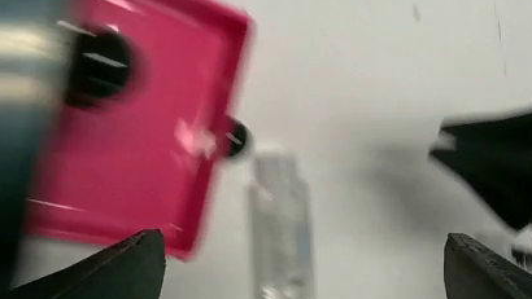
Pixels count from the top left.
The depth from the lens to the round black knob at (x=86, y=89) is 25.4 centimetres.
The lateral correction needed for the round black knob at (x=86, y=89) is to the left.
